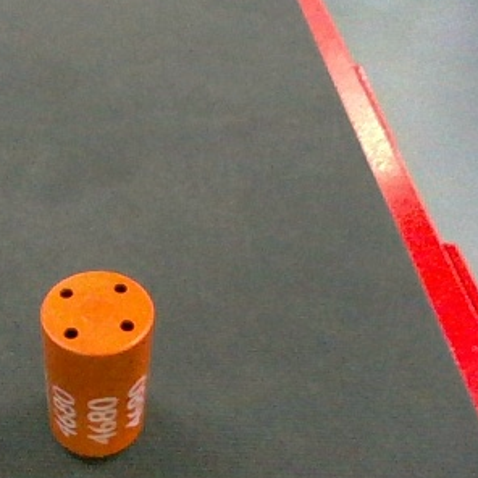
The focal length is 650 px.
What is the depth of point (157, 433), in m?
0.303
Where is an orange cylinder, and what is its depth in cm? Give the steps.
Pixel: (96, 314)
Opposite edges: (46, 364), (149, 364)
Size in the image = 149 - 46 = 103 px
Actual size ~ 4.1 cm
Distance = focal length * actual size / size in the image = 650 * 4.1 / 103 = 25.9 cm
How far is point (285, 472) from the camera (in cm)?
29.5
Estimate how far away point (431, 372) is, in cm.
34.7
